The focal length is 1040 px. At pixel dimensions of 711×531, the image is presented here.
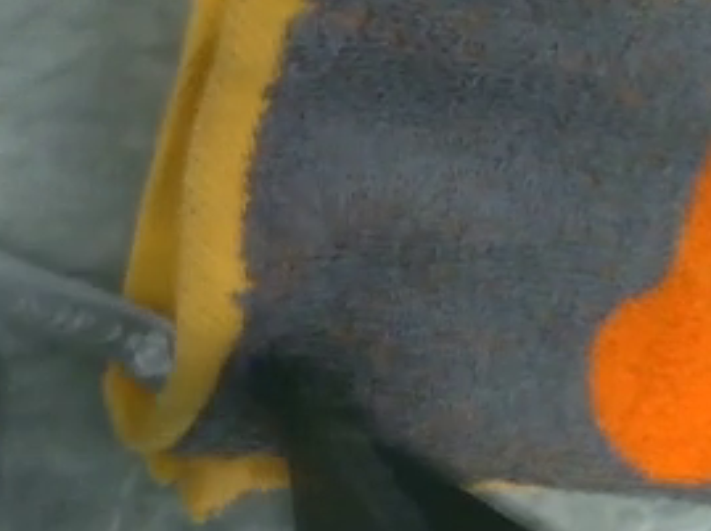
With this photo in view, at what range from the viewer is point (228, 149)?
135mm

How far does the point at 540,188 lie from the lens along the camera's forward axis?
0.518 feet

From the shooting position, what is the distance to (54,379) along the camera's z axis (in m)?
0.16

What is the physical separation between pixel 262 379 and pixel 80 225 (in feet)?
0.12

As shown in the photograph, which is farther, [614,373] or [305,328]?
[614,373]

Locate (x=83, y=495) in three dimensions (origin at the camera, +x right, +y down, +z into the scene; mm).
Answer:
(-44, 38, 164)

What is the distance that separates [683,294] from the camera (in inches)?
6.89

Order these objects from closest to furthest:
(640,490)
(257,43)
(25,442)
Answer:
(257,43) < (25,442) < (640,490)

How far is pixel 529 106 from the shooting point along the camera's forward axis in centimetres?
15.2

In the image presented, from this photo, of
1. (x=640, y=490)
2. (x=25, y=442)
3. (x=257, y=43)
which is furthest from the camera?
(x=640, y=490)

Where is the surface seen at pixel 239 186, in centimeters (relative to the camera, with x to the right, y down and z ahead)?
(-1.6, -1.1, 13.8)

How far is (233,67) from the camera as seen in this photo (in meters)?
0.13

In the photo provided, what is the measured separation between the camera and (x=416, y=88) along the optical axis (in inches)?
5.65

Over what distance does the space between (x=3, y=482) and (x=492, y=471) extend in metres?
0.08

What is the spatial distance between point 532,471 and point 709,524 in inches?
2.44

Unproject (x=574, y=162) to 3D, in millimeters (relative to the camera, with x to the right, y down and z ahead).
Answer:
(31, -15, 159)

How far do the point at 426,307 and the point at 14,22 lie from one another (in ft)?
0.24

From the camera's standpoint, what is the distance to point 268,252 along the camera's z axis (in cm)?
14.2

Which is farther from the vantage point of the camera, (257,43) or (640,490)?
(640,490)

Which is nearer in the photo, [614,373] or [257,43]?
[257,43]

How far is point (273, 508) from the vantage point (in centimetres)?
17.9

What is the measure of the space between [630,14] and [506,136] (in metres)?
0.02
